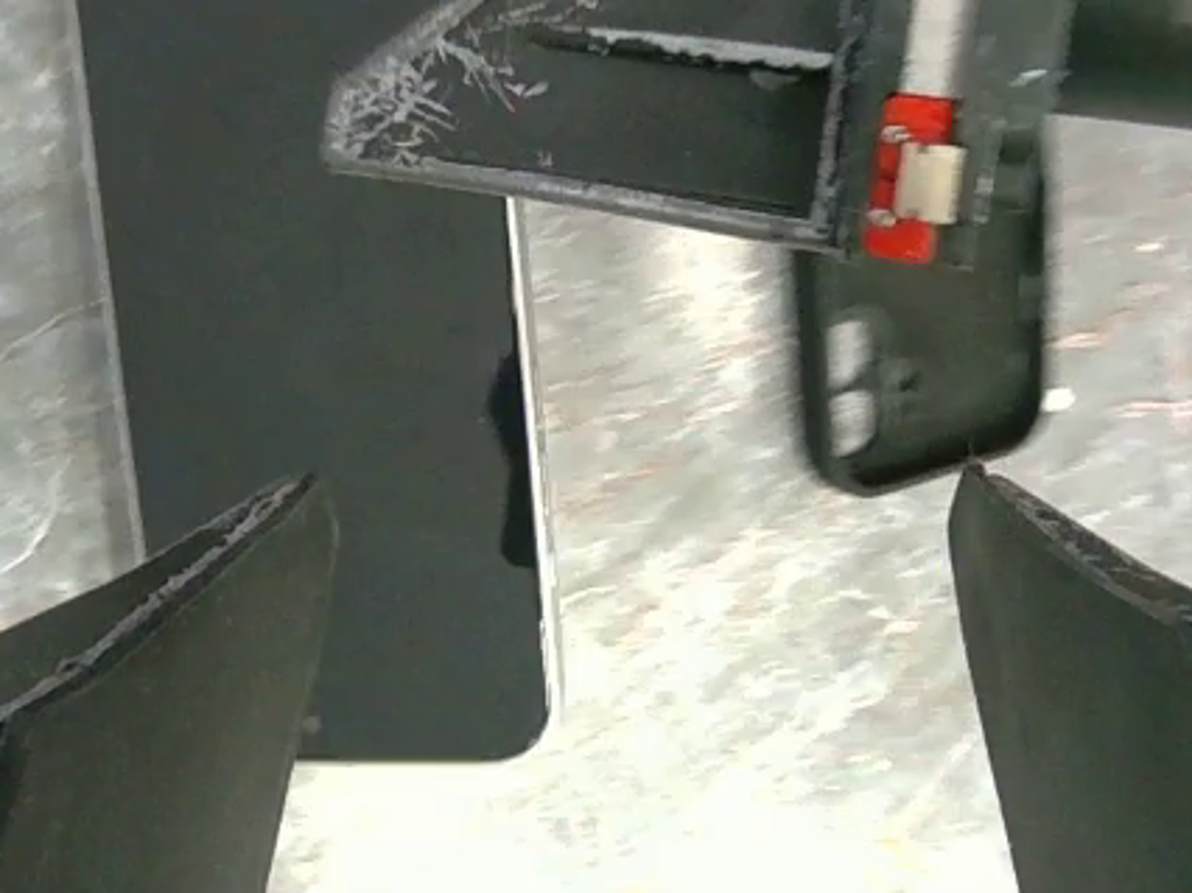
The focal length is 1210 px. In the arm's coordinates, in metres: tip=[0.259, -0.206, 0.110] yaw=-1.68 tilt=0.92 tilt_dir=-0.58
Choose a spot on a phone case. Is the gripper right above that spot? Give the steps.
Phone case: pixel (921, 379)
Going straight down, the gripper lands at: (388, 407)
Gap right in the image ≈ 0.140 m
Gap up in the image ≈ -0.004 m
Image right, in the arm's axes = (cos(yaw), sin(yaw)) = (cos(-1.68), sin(-1.68)) = (-0.109, -0.994)
Image up, in the arm's axes = (-sin(yaw), cos(yaw)) = (0.994, -0.109)
Move = gap right × image right + gap up × image up = 0.140 × (-0.109, -0.994) + (-0.004) × (0.994, -0.109) = (-0.019, -0.139) m
New position = tip + move = (0.259, -0.206) + (-0.019, -0.139) = (0.240, -0.345) m
Distance to move = √((-0.019)² + (-0.139)²) = 0.140 m
Lined up (within 0.02 m)? 0.140 ≥ 0.02, so no
